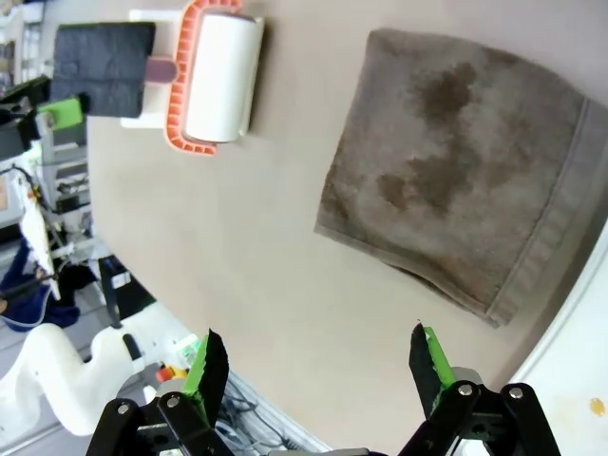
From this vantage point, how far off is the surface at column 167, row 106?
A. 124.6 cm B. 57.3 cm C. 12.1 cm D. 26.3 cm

D

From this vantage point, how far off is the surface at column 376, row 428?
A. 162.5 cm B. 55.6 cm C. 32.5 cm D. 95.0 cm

C

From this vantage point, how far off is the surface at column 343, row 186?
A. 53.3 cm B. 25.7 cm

B

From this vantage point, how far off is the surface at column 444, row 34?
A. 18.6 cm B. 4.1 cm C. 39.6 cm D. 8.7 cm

A

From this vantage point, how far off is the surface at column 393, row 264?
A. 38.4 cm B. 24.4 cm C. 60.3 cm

B

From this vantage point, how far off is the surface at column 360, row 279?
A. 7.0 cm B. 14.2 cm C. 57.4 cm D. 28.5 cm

D

